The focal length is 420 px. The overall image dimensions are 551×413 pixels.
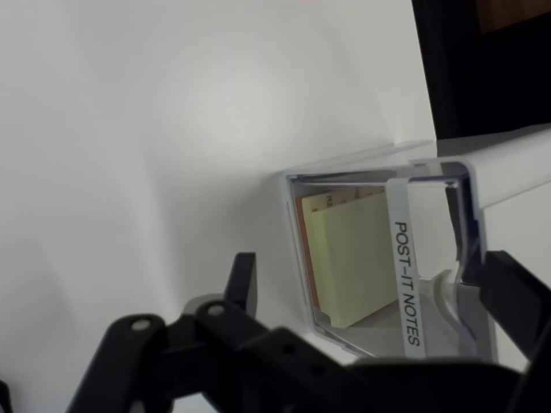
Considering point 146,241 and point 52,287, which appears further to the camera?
point 146,241

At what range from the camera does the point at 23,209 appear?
0.195 m

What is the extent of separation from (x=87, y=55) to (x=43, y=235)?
88 mm

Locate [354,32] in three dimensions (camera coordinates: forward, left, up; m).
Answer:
(0.301, -0.057, 0.125)

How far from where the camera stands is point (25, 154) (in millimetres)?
195

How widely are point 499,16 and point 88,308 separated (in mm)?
1723

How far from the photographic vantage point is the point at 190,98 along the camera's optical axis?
23.6 centimetres

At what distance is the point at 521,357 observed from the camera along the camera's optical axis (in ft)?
0.575

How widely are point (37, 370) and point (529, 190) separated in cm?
23.7

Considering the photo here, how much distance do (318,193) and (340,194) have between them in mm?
14

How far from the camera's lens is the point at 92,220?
0.211m

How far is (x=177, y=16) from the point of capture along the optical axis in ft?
0.756

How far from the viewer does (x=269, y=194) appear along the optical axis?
26.6 centimetres

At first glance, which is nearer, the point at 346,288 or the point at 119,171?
the point at 119,171

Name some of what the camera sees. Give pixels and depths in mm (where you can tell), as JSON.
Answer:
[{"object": "label", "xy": [407, 275]}, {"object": "white box", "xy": [548, 217], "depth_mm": 188}]

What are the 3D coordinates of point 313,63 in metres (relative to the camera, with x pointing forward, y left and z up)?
(0.282, -0.025, 0.096)

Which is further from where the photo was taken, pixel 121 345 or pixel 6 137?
pixel 6 137

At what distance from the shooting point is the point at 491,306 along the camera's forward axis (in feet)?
0.497
